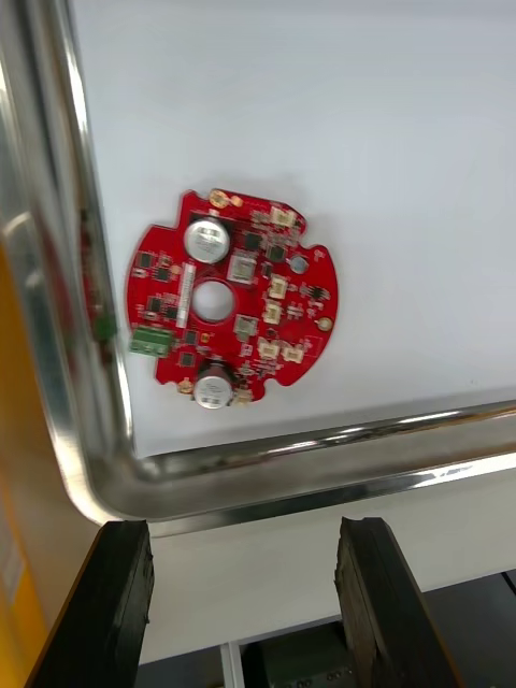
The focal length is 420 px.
the circuit board how wide
In centimetres, please. Answer: Approx. 9.0 cm.
Estimate the distance from the camera to the circuit board. In centimetres, please. Answer: Approx. 18.4 cm.
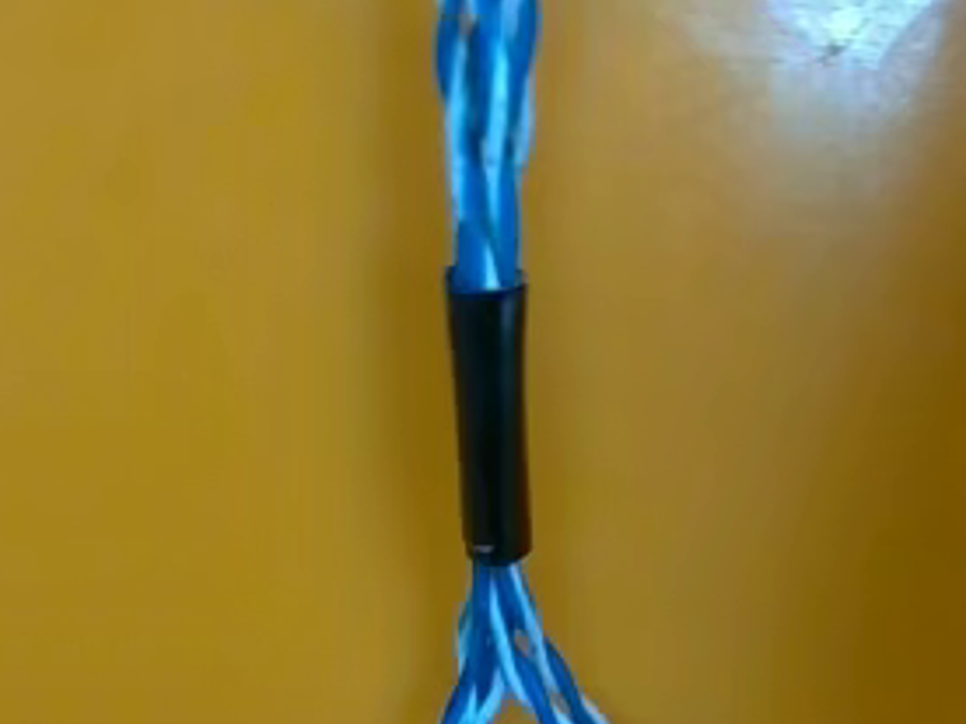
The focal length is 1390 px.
Estimate the distance from the camera to the black sleeve. In centimetres, please. Answer: Approx. 9.7 cm.
